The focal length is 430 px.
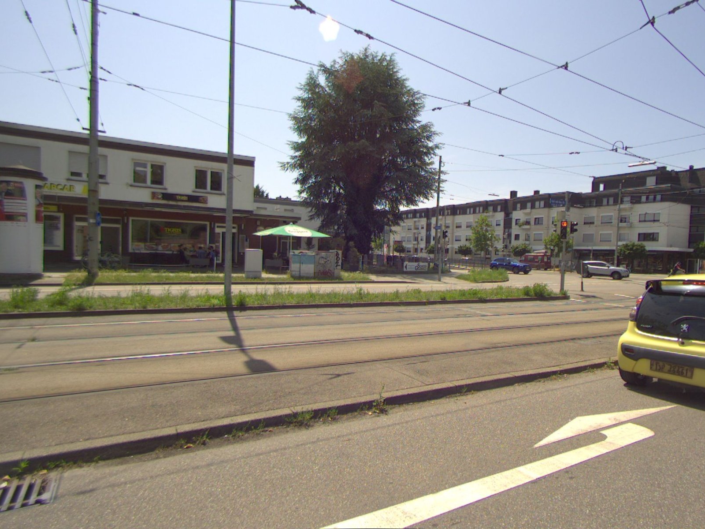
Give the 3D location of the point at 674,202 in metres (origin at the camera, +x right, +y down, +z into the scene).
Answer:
(47.34, -8.78, 61.38)

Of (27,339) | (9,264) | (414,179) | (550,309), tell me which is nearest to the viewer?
(27,339)

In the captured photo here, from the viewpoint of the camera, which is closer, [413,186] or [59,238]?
[59,238]

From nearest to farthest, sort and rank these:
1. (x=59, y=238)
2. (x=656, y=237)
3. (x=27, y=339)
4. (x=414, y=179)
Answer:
1. (x=27, y=339)
2. (x=59, y=238)
3. (x=414, y=179)
4. (x=656, y=237)

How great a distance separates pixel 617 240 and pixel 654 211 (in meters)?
6.38

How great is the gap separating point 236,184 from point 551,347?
78.4ft

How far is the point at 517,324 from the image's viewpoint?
9.54 meters

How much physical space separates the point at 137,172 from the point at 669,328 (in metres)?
33.1

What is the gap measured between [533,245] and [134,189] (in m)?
67.7

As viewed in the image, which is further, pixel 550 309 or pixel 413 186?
pixel 413 186

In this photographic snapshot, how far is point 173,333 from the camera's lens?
7480 millimetres

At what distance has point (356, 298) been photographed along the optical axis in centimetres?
1231

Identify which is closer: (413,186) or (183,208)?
(183,208)

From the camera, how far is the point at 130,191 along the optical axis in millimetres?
25001

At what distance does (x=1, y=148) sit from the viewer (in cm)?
2247

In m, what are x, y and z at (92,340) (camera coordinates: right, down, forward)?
(-3.87, 1.09, 6.69)

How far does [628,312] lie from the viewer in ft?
17.9

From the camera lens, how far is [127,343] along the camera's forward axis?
6660 millimetres

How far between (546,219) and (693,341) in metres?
76.1

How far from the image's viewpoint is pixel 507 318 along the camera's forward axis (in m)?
10.2

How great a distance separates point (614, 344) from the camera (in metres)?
5.42

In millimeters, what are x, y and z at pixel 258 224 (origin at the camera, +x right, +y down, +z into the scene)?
(-6685, -2748, 31551)

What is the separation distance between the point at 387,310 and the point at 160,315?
516 centimetres
